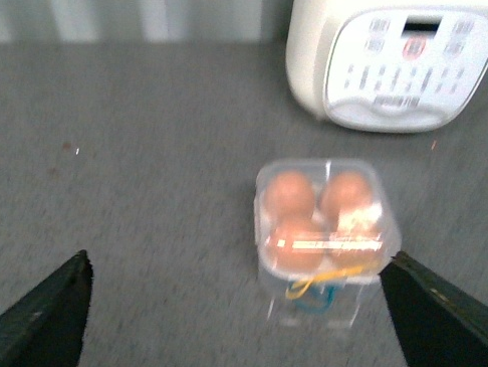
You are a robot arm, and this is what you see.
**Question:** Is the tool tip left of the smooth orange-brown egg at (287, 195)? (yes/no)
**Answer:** Yes.

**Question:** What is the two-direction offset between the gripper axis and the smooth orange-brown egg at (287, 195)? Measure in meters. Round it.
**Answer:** 0.06 meters to the right; 0.10 meters down.

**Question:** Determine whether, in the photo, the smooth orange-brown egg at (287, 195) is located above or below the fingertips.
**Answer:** Above.

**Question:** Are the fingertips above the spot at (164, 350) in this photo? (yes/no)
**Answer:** Yes.

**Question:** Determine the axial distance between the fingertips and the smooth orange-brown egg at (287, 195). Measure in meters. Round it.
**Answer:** 0.19 meters.

